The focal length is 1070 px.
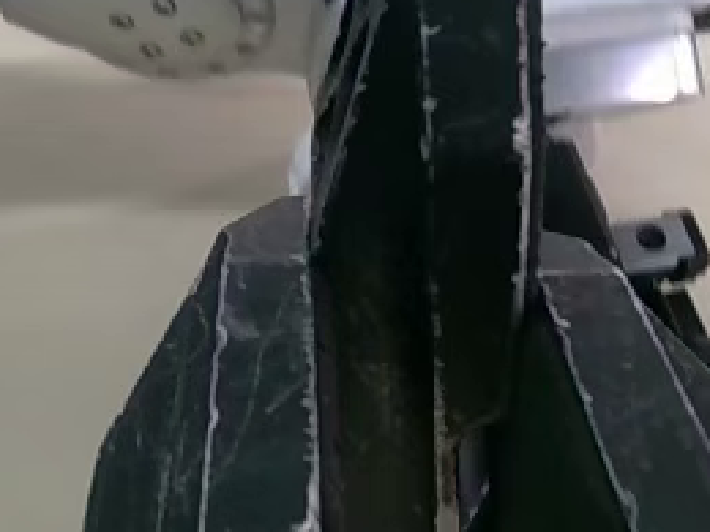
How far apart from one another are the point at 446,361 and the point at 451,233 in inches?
0.40

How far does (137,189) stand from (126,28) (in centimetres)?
5.5

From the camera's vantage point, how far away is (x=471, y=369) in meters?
0.08

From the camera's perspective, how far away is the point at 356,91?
72 millimetres

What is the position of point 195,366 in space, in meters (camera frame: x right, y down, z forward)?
(-0.010, 0.006, 0.070)

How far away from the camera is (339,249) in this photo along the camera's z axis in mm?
77

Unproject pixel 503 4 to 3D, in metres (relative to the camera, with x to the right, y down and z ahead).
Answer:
(0.010, -0.017, 0.068)

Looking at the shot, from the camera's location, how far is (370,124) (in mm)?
72

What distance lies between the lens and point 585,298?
78 mm

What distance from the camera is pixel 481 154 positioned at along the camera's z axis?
0.07 metres

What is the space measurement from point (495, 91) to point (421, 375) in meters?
0.02

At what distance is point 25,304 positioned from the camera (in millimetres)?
254

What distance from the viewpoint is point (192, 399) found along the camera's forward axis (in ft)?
0.22

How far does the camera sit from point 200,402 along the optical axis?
67 mm

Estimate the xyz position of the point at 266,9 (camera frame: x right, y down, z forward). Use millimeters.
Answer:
(-20, -59, 239)
